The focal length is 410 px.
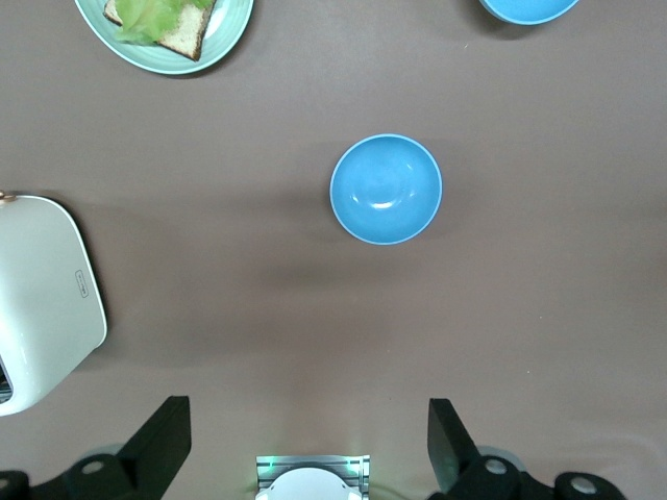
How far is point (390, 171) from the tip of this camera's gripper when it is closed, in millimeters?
404

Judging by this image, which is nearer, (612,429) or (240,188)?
(240,188)

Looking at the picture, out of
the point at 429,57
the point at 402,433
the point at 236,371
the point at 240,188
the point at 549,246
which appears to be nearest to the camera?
the point at 429,57

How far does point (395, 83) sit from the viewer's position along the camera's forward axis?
0.493 meters

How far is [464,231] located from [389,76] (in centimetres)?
22.9

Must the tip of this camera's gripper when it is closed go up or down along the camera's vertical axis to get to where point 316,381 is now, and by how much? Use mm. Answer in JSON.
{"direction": "down", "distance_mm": 142}

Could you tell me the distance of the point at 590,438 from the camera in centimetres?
70.0

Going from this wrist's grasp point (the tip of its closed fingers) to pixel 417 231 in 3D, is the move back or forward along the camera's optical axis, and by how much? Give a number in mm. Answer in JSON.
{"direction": "forward", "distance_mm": 342}

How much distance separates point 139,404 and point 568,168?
73.8 cm

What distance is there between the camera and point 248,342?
0.618 m

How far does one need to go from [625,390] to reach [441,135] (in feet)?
1.749

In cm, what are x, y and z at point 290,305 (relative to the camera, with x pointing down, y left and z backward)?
(7.6, 6.9, -59.7)

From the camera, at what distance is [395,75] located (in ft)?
1.606

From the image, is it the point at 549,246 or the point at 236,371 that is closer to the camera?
the point at 549,246

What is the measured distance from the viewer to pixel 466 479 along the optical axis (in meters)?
0.100

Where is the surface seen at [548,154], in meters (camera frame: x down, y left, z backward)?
(-0.131, -0.278, -0.526)

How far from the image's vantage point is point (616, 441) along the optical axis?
704 millimetres

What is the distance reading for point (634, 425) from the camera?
69.2 centimetres

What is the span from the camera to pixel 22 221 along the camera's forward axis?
461 millimetres

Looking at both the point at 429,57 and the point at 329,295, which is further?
the point at 329,295

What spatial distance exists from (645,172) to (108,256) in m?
0.743

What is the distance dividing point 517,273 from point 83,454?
0.777 metres

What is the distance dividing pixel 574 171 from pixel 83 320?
68.0cm

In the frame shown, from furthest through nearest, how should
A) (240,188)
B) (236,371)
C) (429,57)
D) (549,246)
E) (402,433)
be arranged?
(402,433), (236,371), (549,246), (240,188), (429,57)

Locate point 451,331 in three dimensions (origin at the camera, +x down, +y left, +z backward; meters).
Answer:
(0.118, -0.176, -0.617)

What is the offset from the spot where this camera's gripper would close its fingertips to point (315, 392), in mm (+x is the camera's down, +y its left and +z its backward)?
(161, 25, -489)

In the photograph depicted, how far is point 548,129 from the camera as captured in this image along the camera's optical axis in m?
0.515
